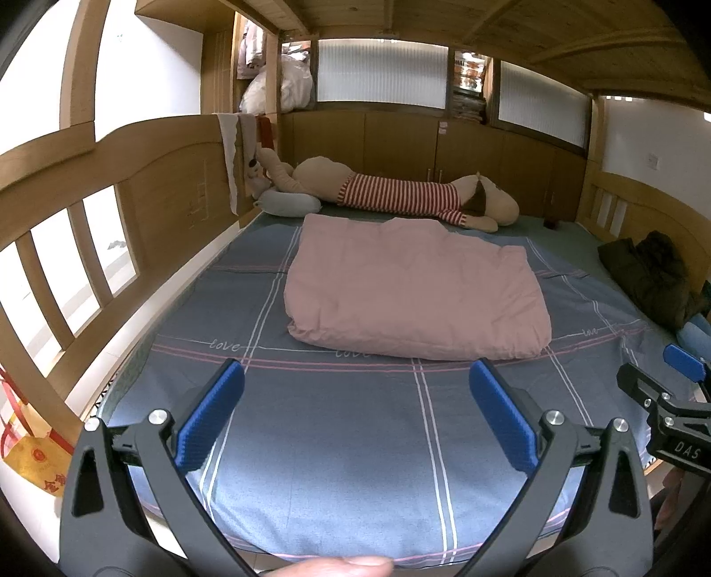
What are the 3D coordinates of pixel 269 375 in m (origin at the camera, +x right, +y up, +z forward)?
(-0.146, -0.160, 0.430)

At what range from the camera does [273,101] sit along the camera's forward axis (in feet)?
3.702

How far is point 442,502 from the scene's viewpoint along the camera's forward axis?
0.250 m

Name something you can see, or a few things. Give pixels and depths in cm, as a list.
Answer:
- pink folded quilt (417, 293): 47.0 cm

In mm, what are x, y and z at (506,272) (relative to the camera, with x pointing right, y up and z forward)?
(332, 22, 532)

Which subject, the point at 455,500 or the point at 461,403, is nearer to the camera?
the point at 455,500

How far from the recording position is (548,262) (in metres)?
0.834

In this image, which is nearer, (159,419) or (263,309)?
(159,419)

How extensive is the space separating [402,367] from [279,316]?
0.915 feet

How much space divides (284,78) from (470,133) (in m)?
1.024

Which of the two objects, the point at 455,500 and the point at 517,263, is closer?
the point at 455,500

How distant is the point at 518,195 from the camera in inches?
52.43

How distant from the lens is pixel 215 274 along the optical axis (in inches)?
27.78

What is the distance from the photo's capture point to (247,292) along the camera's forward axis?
25.05 inches

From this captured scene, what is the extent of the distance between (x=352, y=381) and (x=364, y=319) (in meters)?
0.106

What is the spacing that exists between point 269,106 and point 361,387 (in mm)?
1372

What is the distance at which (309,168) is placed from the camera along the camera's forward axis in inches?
44.24

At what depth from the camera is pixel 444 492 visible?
263mm
